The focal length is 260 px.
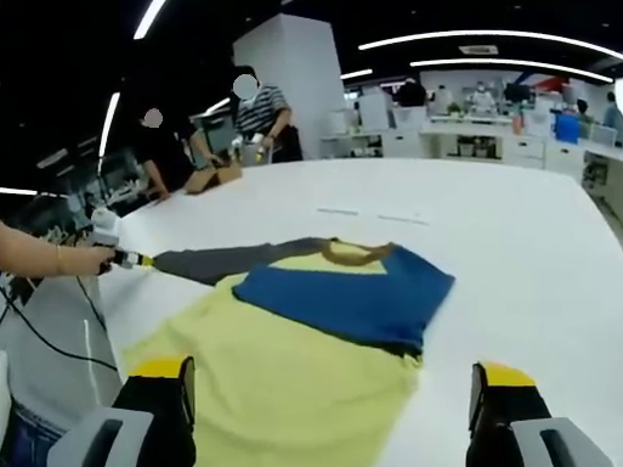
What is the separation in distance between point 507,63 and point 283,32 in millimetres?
5234

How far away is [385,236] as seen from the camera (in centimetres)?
47.1

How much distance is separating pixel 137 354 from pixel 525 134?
2.68m

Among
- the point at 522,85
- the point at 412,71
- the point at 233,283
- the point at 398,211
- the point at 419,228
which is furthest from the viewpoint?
the point at 412,71

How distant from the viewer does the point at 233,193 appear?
108.3cm

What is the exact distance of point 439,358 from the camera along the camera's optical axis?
0.22m

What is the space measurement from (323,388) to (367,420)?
0.184 ft

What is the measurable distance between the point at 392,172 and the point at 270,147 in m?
1.00

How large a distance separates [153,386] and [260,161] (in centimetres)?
166.4

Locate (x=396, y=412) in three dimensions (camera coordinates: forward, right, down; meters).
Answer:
(0.175, 0.072, 0.156)

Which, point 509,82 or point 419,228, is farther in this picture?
point 509,82

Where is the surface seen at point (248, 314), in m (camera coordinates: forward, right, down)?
(0.343, -0.090, 0.113)

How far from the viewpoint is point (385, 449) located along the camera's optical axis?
146 millimetres

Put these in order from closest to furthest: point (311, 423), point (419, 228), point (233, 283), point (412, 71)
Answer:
1. point (311, 423)
2. point (233, 283)
3. point (419, 228)
4. point (412, 71)

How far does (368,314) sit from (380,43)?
574.6 cm

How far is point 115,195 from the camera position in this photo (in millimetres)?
3964

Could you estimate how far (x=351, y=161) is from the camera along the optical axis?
3.948 ft

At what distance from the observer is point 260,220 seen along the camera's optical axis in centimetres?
68.7

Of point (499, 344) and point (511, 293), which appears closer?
point (499, 344)

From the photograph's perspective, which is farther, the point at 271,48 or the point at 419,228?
the point at 271,48

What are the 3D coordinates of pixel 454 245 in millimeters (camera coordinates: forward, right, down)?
(391, 244, 18)

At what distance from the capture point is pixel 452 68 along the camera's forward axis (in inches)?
180.85

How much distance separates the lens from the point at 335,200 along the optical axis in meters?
0.71
